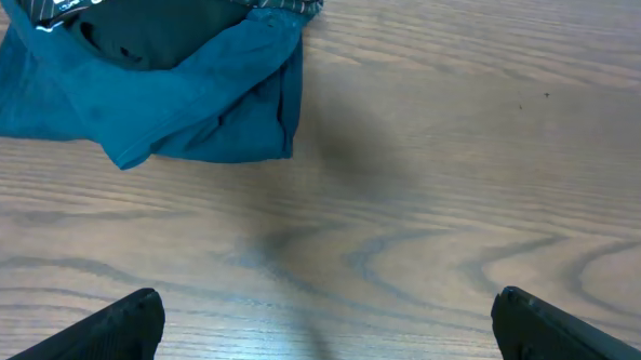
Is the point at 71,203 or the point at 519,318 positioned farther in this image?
the point at 71,203

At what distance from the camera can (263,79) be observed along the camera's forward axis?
307mm

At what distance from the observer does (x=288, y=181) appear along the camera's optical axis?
1.128ft

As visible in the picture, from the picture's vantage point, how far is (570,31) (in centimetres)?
42.0

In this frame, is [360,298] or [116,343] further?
[360,298]

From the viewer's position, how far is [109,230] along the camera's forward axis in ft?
1.054

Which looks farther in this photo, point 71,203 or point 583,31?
point 583,31

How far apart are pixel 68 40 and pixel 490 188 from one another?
39.1cm

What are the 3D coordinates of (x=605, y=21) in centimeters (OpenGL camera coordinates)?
(35.9, 20.0, -42.9)

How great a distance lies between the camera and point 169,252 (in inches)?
12.51

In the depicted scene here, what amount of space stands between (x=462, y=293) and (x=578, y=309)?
11.2 cm

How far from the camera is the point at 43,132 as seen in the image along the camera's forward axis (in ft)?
1.098

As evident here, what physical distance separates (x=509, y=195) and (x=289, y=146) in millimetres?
227

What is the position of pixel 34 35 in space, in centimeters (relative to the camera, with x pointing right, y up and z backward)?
(-21.2, 10.7, -26.5)

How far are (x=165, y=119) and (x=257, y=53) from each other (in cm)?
9.3

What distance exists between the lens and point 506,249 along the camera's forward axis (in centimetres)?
33.2

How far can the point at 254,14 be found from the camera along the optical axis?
0.976ft
